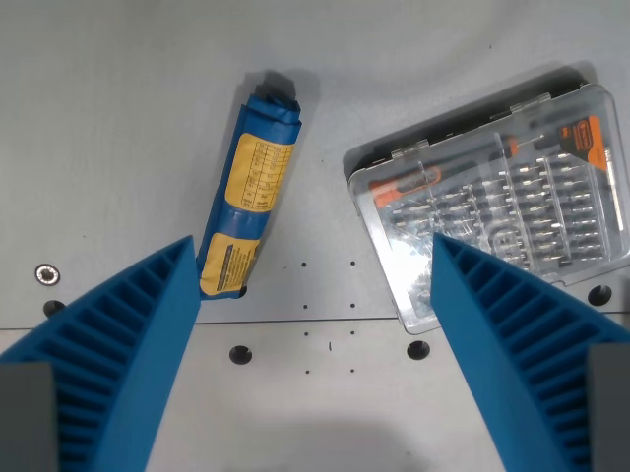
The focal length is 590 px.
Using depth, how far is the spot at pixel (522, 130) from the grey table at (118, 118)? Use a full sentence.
The actual distance between the spot at pixel (522, 130) and the grey table at (118, 118) is close to 26.1 cm.
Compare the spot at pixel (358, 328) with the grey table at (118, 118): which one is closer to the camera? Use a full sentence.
Of the spot at pixel (358, 328) and the grey table at (118, 118), the lower depth value goes to the grey table at (118, 118).
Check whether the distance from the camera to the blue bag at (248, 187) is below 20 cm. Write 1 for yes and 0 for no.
0
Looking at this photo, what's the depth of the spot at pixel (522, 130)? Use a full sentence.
From where the picture was taken, the spot at pixel (522, 130) is about 38.2 cm away.
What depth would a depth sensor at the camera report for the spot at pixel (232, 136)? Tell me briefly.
The depth of the spot at pixel (232, 136) is 38.1 cm.
